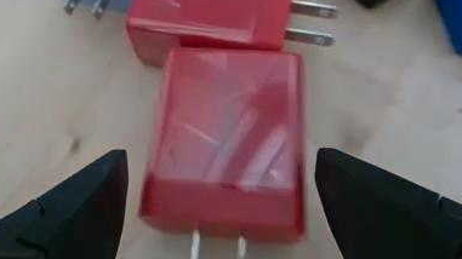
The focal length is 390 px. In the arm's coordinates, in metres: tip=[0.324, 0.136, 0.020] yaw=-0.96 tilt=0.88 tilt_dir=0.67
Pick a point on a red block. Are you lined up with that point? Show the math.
Red block: at (224, 173)
Going straight down, the gripper lands at: (220, 163)
Offset right in the picture ~ 0.001 m
Offset up in the picture ~ -0.003 m
Picture right, in the arm's axes = (cos(yaw), sin(yaw)) = (cos(-0.96), sin(-0.96)) = (0.574, -0.819)
Picture up, in the arm's axes = (-sin(yaw), cos(yaw)) = (0.819, 0.574)
Move = offset right * picture right + offset up * picture up = 0.001 * (0.574, -0.819) + (-0.003) * (0.819, 0.574) = (-0.002, -0.003) m
Target = tip + move = (0.324, 0.136) + (-0.002, -0.003) = (0.322, 0.133) m
Distance to move = sqrt((-0.002)**2 + (-0.003)**2) = 0.004 m
Lined up (within 0.02 m)? 0.004 < 0.02, so yes
